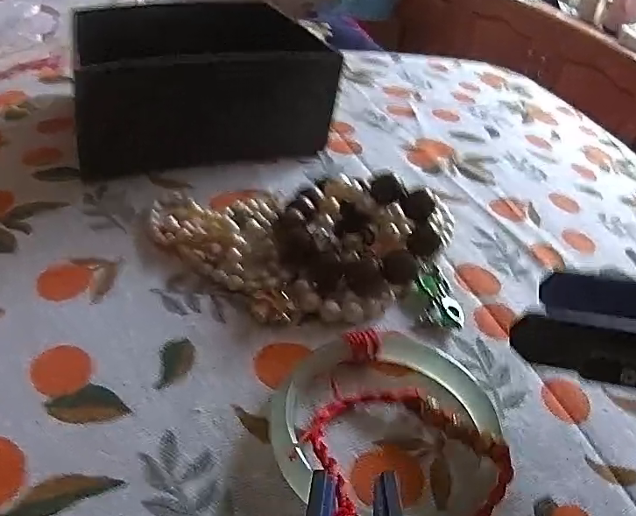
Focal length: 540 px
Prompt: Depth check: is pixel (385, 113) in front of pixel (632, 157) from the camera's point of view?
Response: yes

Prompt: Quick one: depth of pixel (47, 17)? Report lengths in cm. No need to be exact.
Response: 174

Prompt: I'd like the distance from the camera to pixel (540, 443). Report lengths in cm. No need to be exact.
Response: 16

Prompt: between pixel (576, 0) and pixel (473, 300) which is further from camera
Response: pixel (576, 0)

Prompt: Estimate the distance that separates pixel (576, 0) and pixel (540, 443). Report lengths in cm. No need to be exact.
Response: 192

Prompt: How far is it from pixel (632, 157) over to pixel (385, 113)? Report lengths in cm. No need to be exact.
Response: 23

